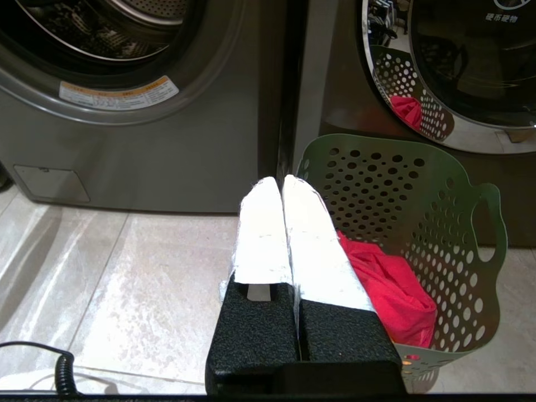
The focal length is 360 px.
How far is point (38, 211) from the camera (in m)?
0.935
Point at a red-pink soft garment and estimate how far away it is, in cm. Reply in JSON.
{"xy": [404, 306], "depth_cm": 55.4}
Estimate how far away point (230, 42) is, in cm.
60.2
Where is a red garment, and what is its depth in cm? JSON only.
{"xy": [407, 105], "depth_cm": 59.8}
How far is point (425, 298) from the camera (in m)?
0.572
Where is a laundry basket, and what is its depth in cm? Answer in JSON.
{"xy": [402, 199], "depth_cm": 72.9}
